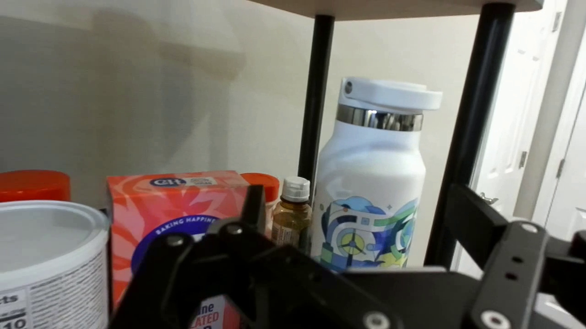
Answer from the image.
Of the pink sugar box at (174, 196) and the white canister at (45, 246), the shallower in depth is the white canister.
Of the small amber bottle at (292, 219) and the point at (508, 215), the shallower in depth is the small amber bottle at (292, 219).
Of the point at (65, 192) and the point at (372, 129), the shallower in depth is the point at (372, 129).
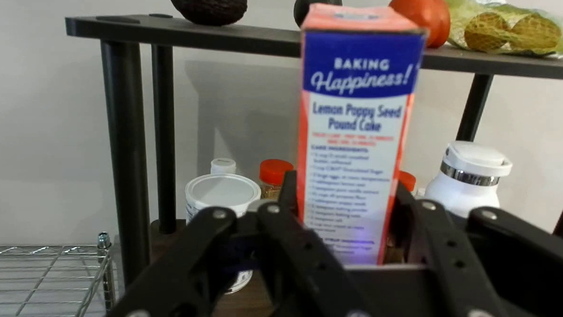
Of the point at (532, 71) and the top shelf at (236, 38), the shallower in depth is the top shelf at (236, 38).
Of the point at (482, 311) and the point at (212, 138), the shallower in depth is the point at (482, 311).
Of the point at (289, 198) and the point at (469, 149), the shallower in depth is the point at (289, 198).
